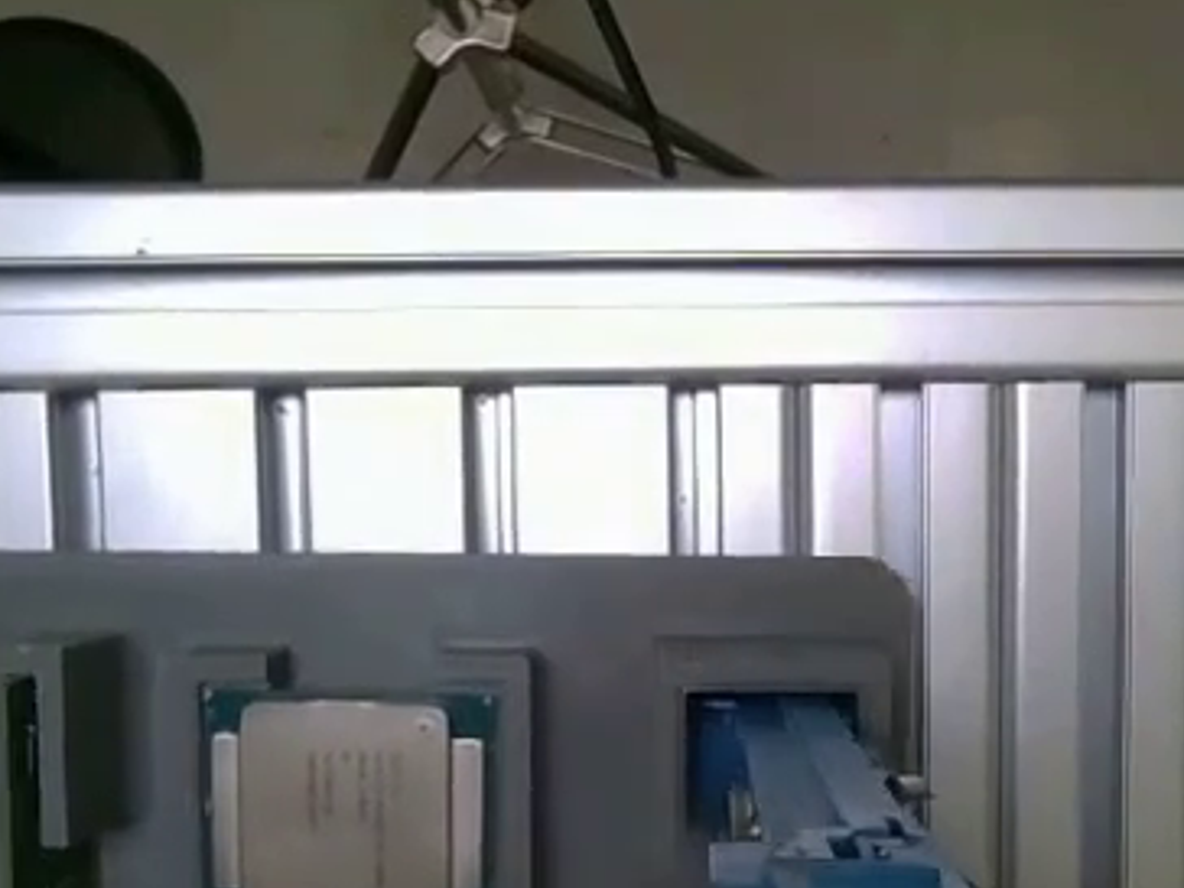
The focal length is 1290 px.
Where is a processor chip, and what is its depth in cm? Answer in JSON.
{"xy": [339, 779], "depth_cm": 23.3}
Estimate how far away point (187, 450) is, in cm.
25.1
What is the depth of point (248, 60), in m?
1.025
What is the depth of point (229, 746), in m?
0.234
